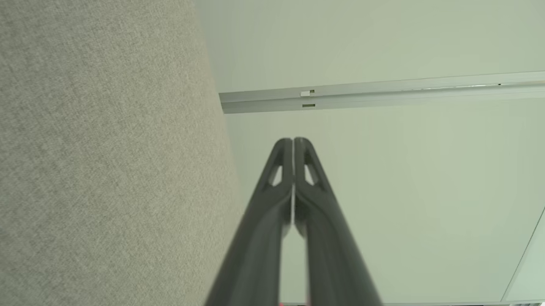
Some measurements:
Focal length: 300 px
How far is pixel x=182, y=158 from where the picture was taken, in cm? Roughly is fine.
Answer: 30 cm
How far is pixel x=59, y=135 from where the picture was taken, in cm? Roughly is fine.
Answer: 16 cm
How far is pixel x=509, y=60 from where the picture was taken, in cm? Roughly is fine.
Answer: 61 cm
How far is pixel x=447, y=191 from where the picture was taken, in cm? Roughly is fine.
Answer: 85 cm
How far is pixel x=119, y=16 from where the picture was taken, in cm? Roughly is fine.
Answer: 21 cm
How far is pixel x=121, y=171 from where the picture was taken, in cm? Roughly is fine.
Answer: 21 cm
